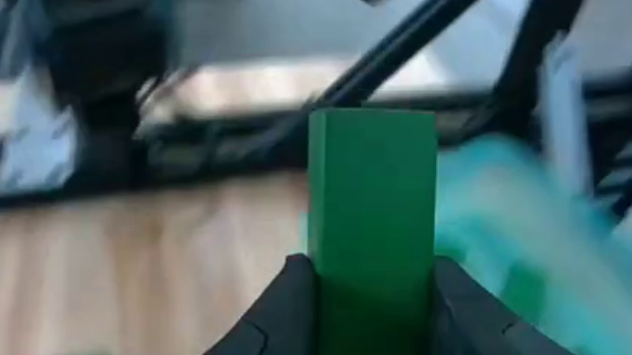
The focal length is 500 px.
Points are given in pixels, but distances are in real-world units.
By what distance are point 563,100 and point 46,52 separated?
1.293 feet

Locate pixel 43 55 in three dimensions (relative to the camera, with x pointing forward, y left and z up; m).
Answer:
(0.307, 0.168, 0.075)

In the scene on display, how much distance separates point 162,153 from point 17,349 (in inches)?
6.98

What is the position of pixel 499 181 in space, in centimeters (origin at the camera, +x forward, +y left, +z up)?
(42.2, -15.6, -0.4)

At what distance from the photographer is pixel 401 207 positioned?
0.096 m

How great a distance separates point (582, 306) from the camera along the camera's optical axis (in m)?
0.346

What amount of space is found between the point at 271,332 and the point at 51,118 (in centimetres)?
42.5

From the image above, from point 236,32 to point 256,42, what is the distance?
12.5 cm

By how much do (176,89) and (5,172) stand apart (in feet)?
0.585

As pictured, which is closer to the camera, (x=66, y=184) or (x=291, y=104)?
(x=66, y=184)

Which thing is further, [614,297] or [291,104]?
[291,104]

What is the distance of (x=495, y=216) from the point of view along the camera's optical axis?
0.403m

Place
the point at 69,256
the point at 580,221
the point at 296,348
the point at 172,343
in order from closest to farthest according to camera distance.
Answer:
the point at 296,348 → the point at 172,343 → the point at 69,256 → the point at 580,221

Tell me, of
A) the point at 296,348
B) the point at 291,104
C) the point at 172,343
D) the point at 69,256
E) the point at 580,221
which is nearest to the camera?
the point at 296,348

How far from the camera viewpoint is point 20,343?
0.298 m

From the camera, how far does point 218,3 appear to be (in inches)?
97.94

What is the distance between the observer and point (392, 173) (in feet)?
0.315

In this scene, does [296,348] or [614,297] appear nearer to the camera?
[296,348]

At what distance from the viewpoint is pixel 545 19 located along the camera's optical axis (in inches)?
15.98

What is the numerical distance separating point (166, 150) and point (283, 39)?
77.49 inches

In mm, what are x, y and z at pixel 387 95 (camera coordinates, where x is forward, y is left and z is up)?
(499, -71, 81)

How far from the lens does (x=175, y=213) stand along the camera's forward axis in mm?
388

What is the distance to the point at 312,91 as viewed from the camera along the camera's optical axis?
1.699 ft
